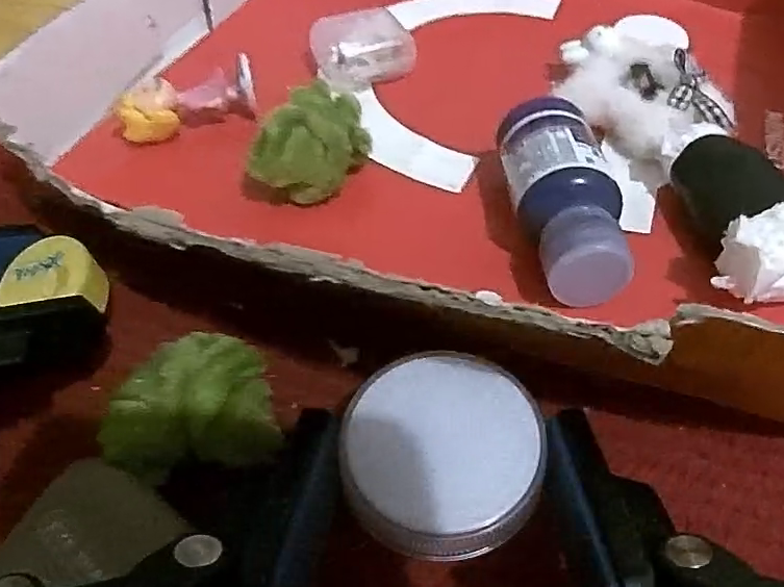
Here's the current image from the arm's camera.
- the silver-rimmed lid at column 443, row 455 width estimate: 0.035 m
